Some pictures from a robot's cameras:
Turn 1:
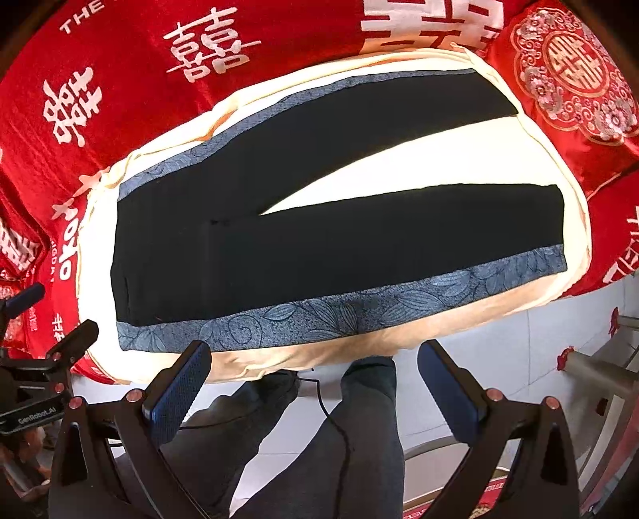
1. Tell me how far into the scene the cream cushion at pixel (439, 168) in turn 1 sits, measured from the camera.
roughly 28.5 centimeters
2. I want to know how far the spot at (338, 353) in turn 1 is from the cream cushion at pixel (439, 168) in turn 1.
roughly 29.7 centimeters
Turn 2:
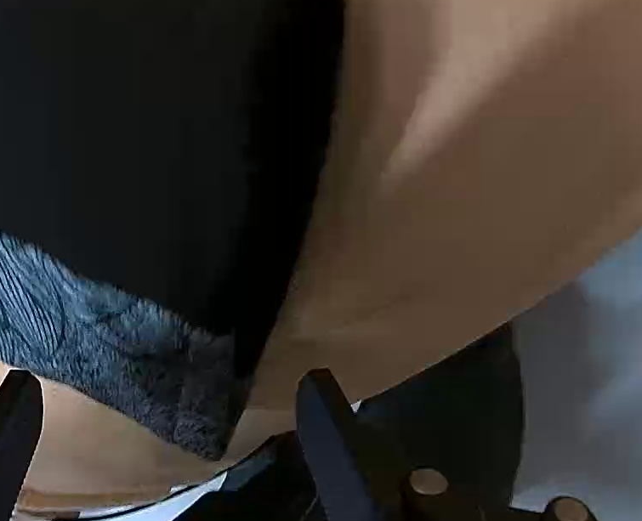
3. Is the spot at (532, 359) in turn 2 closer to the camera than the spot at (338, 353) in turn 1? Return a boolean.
false
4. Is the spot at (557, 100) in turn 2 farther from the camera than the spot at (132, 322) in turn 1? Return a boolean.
false
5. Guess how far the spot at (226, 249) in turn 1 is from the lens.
roughly 32.7 centimeters
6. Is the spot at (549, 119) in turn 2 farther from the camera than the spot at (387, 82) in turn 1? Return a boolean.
false
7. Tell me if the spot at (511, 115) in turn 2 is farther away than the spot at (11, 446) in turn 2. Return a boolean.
true
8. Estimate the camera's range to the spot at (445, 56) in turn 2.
roughly 10.1 centimeters
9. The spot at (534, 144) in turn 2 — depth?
roughly 10.2 centimeters
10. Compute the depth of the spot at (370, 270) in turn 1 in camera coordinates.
roughly 28.9 centimeters
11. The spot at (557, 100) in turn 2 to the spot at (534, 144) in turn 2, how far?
roughly 1.1 centimeters
